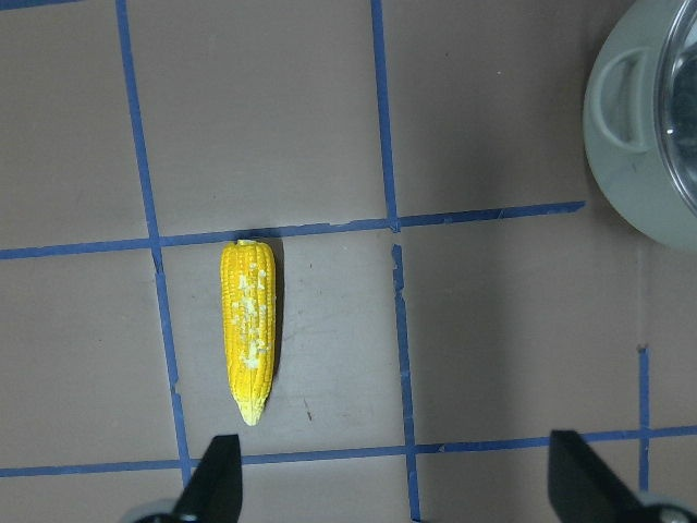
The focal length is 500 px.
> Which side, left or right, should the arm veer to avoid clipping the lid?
Left.
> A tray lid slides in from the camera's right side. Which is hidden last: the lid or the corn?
The corn.
